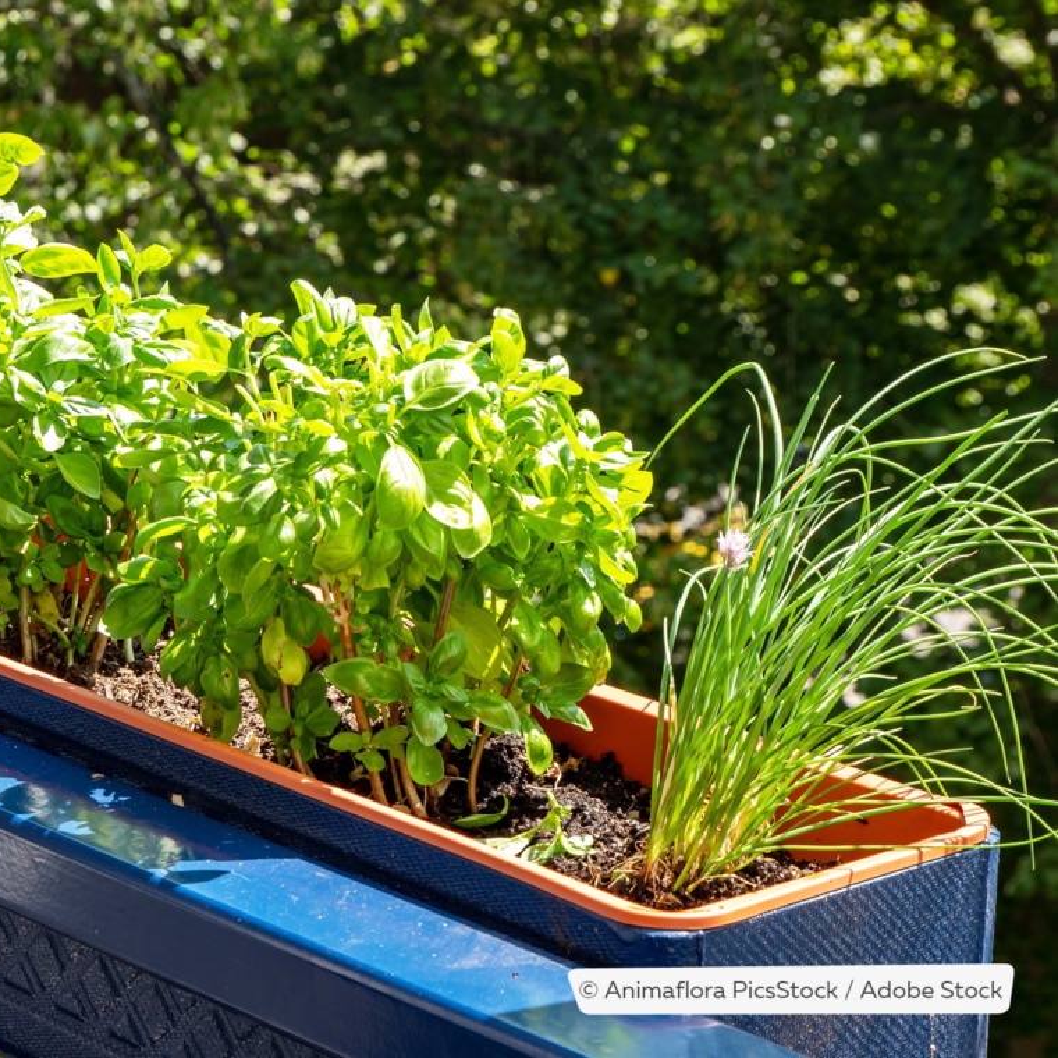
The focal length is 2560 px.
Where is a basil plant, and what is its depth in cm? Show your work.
Location: (387, 545)
Edge pixels: (169, 482), (635, 611)
Size in the image = sqrt((635 - 169)^2 + (611 - 482)^2) = 484 px
True size: about 21.5 cm
Distance = focal length * true size / size in the image = 2560 * 21.5 / 484 = 113.7 cm
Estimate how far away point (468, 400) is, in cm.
111.0
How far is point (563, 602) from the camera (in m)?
1.148
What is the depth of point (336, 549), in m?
1.086
